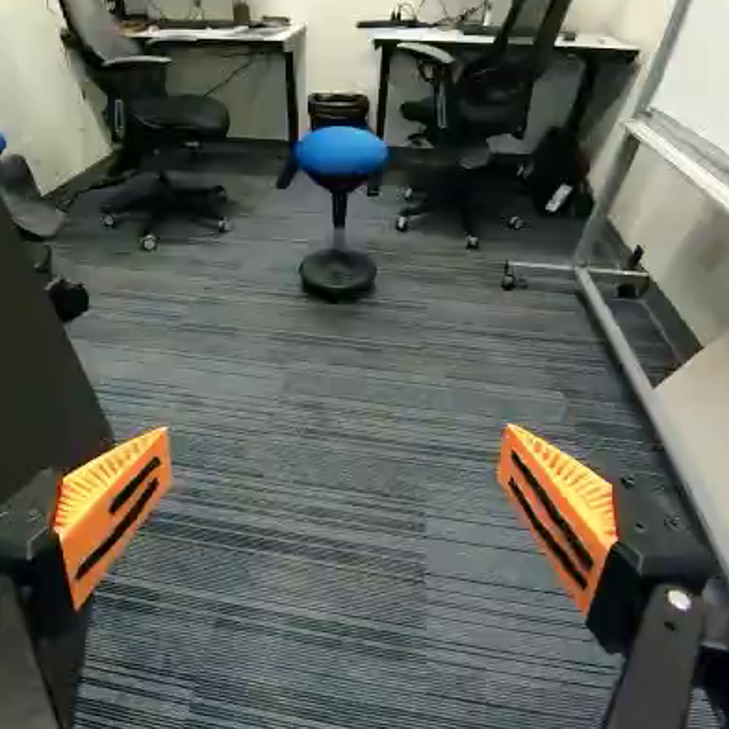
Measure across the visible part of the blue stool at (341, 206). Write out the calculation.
True size ≈ 61.0 cm
Opposite edges: (341, 127), (341, 299)
Apparent size = 299 - 127 = 172 px
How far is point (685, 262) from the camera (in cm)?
155.8
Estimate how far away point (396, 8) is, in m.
2.38
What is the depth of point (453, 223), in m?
2.30
